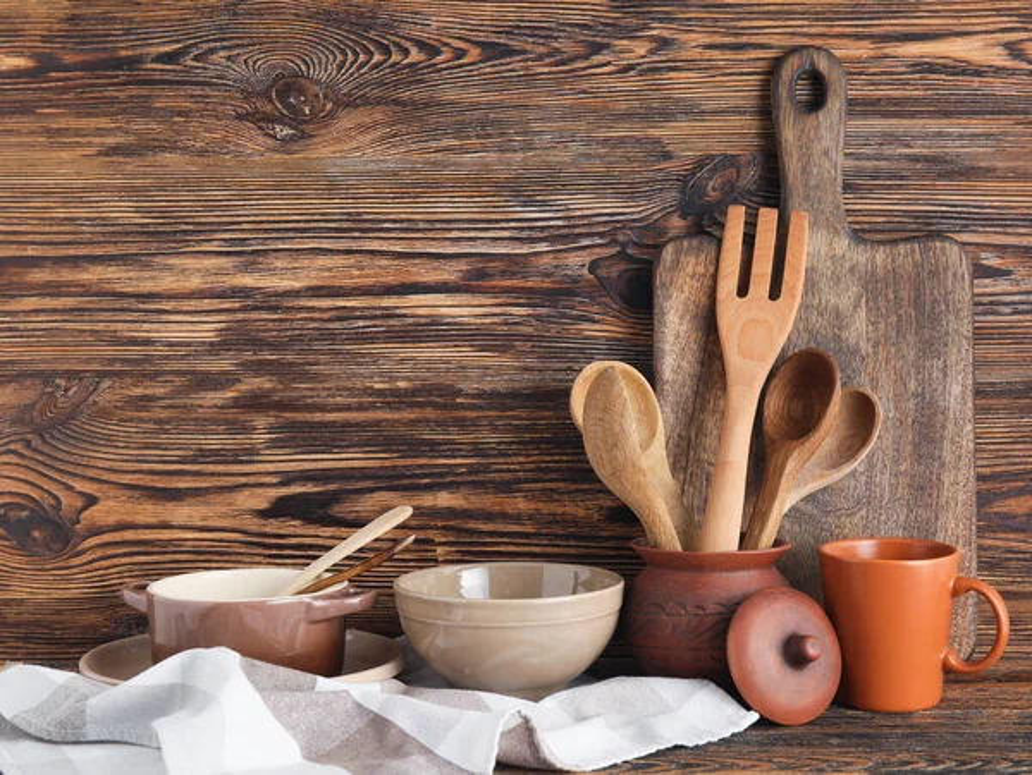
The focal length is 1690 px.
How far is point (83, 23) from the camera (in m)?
1.107
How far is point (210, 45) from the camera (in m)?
1.106
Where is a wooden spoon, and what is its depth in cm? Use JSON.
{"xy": [792, 433], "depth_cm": 105.1}
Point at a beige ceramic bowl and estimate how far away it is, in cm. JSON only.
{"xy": [509, 622], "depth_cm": 96.2}
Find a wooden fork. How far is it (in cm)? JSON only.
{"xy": [749, 356], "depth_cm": 104.6}
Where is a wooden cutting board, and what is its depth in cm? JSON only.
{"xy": [866, 337], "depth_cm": 107.7}
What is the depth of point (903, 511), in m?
1.069
